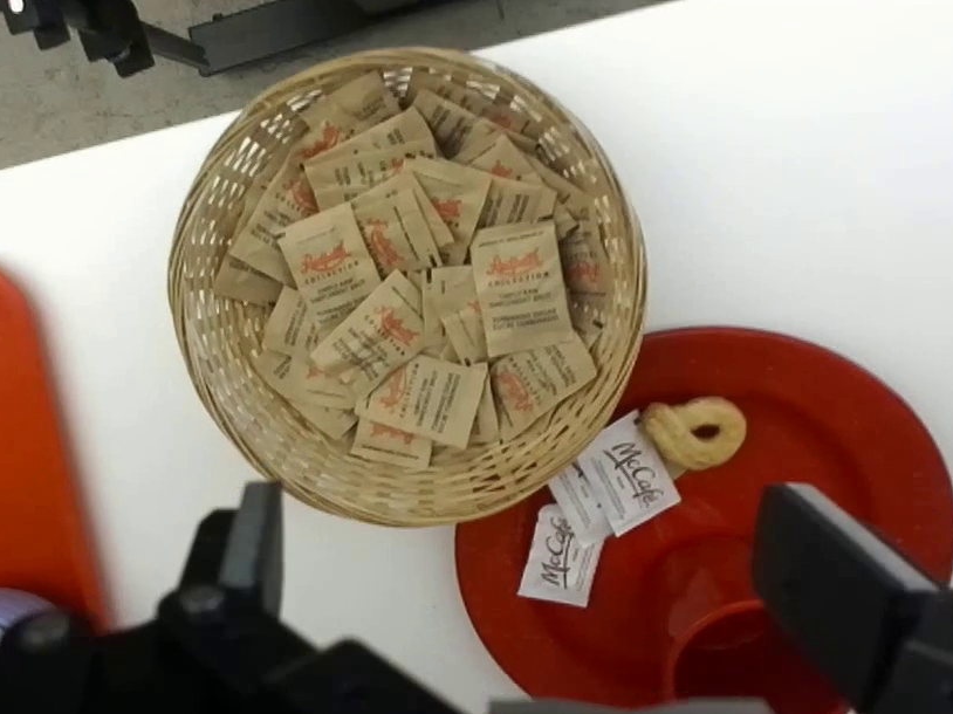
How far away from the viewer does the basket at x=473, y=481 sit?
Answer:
44.4 cm.
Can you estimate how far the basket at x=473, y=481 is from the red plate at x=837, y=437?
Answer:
20.4 cm.
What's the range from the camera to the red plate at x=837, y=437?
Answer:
46.8 cm.
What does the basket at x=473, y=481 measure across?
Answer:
22.1 cm.
